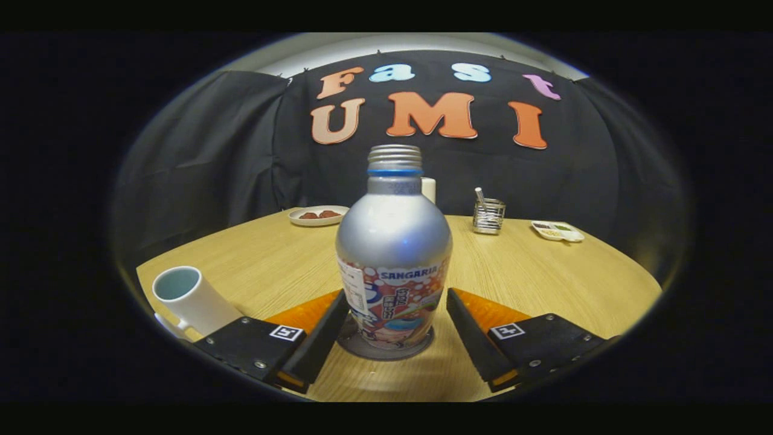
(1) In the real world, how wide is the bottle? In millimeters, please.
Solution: about 53 mm
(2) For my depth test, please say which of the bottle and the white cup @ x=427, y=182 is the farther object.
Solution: the white cup
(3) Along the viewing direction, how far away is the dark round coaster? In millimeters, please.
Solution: about 128 mm
